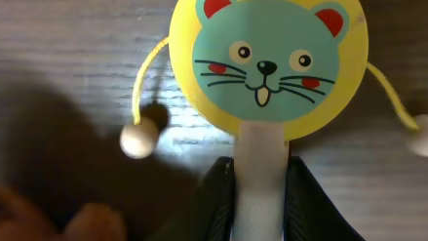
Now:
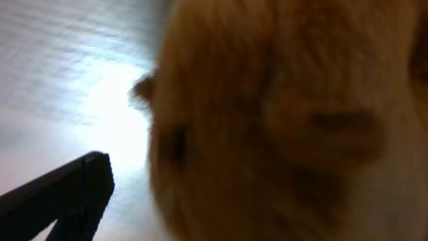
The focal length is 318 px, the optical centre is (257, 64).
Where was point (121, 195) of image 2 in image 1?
out of view
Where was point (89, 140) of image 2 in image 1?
out of view
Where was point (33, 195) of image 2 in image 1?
on the gripper
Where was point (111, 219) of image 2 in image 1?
out of view
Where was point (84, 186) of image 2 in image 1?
on the gripper
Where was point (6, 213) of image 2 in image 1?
on the gripper
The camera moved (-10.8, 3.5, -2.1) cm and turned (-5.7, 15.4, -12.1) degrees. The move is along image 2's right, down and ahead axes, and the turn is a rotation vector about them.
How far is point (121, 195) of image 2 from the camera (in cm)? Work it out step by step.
Same point in image 1: out of view, so can't triangulate
Depth ≈ 14.6 cm
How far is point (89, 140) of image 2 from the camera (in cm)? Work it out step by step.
Same point in image 1: out of view, so can't triangulate
Depth ≈ 13.4 cm
